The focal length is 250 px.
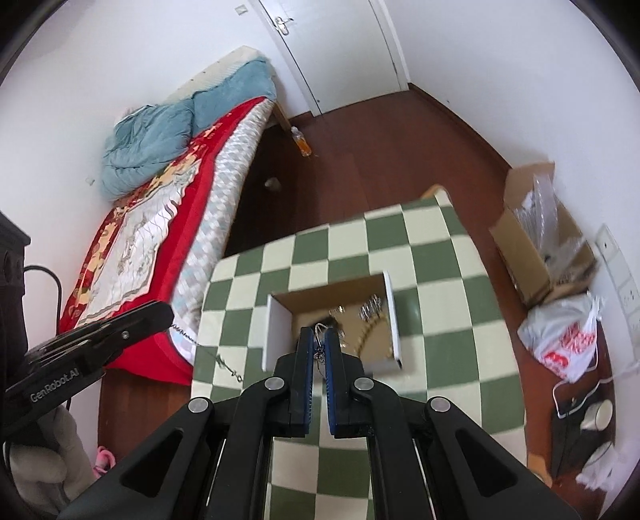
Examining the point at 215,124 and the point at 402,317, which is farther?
the point at 215,124

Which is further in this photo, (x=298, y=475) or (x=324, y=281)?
(x=324, y=281)

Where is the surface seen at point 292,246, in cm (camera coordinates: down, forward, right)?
(-5.3, 50.7, -5.2)

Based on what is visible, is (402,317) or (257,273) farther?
(257,273)

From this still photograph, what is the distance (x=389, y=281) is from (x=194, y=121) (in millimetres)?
2024

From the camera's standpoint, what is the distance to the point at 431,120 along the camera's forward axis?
4.299ft

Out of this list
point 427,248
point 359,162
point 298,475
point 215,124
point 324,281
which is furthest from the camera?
point 215,124

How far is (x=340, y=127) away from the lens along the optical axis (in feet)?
5.377

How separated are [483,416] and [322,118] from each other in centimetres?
225.0

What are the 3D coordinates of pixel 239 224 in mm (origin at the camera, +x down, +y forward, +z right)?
(-286, 1420, -471)

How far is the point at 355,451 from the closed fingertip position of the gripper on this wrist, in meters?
0.253

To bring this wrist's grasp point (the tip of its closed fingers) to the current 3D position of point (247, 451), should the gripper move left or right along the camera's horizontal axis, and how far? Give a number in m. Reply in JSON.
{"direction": "left", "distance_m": 0.018}

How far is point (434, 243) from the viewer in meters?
0.384

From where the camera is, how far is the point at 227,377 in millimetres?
403

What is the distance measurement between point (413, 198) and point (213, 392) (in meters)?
1.055

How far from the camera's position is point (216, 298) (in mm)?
519

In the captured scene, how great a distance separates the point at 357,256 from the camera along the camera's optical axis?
43.3 cm

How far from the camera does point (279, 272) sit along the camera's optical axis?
485mm

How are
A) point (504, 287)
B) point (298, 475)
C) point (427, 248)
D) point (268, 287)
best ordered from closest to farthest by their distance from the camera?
1. point (298, 475)
2. point (427, 248)
3. point (268, 287)
4. point (504, 287)

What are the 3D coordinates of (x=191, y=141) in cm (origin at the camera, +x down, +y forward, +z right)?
(-101.1, 153.1, -98.2)

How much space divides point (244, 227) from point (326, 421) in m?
1.266

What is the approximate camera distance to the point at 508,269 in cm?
62.0

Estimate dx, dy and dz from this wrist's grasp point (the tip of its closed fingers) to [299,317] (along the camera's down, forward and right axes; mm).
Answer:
(39, 283, -32)

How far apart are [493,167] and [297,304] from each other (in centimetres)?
121.9

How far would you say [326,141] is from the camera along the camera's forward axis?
158.9cm

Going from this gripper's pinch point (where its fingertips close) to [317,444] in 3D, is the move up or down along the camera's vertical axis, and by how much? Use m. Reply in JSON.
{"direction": "down", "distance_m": 0.209}

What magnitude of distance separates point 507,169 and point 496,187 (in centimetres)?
11.7
